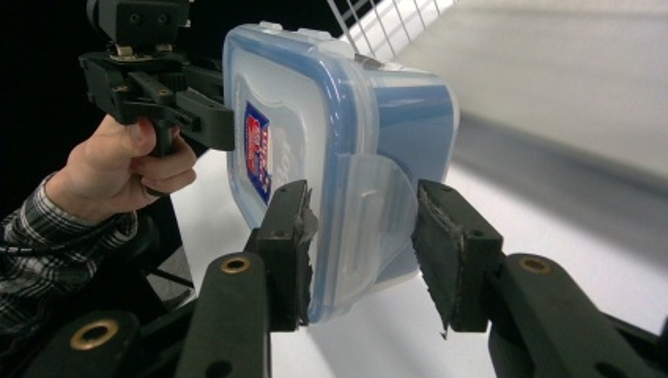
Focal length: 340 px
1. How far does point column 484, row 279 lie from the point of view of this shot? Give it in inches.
About 2.9 in from the camera.
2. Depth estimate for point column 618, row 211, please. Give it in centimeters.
Maybe 19.8 cm.
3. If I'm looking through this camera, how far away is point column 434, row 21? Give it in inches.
Around 16.0 in.
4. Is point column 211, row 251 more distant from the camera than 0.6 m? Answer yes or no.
no
